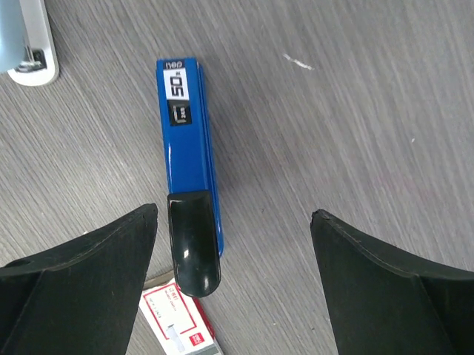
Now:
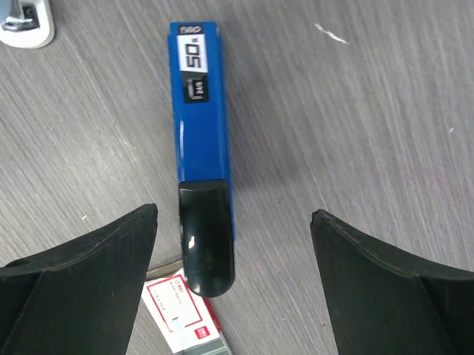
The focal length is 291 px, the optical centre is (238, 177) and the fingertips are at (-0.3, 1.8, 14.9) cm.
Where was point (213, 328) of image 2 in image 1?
[207, 334]
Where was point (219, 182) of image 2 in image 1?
[203, 192]
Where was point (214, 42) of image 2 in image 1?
[195, 74]
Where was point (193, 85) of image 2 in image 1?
[178, 111]
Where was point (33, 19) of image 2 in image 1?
[41, 62]
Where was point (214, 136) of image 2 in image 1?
[197, 153]
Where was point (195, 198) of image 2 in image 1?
[183, 207]
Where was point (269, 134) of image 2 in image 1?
[250, 150]
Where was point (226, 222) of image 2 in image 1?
[210, 227]
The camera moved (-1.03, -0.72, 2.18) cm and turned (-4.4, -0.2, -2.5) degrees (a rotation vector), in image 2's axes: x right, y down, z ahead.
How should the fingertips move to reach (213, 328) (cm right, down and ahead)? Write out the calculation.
Same point in image 1: (207, 334)
Lens distortion: small
Without the rotation = (207, 334) rotated by (4.4, 0.2, 2.5) degrees = (203, 305)
Parallax in y = 305 - 328 = -23 px
Pixels from centre = 305 - 177 = 128 px
Depth = (focal length * move down - pixels from centre * move ahead) / parallax = (291 * (-0.72) - 128 * 2.18) / (-23) = (-209.52 - 279.04) / (-23) = -488.56 / (-23) = 21.2 cm
Right of the camera = (x - centre x) * depth / focal length = (213 - 238) * 21.2 / 291 = -1.8 cm
Down from the camera = (y - centre y) * depth / focal length = (328 - 177) * 21.2 / 291 = 11.0 cm
Offset = (right, down, depth) - fingertips = (-1.8, 11.0, 21.2) - (-0.3, 1.8, 14.9) = (-1.5, 9.2, 6.3) cm
Between the fingers? no
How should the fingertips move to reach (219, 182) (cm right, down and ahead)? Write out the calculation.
Same point in image 1: (203, 192)
Lens distortion: small
Without the rotation = (203, 192) rotated by (4.4, 0.2, 2.5) degrees = (204, 168)
Parallax in x = 204 - 219 = -15 px
Pixels from centre = 204 - 238 = -34 px
Depth = (focal length * move right - pixels from centre * move ahead) / parallax = (291 * (-1.03) - (-34) * 2.18) / (-15) = (-299.73 - (-74.12)) / (-15) = -225.61 / (-15) = 15.0 cm
Right of the camera = (x - centre x) * depth / focal length = (219 - 238) * 15.0 / 291 = -1.0 cm
Down from the camera = (y - centre y) * depth / focal length = (182 - 177) * 15.0 / 291 = 0.3 cm
Offset = (right, down, depth) - fingertips = (-1.0, 0.3, 15.0) - (-0.3, 1.8, 14.9) = (-0.7, -1.5, 0.1) cm
Between the fingers? maybe
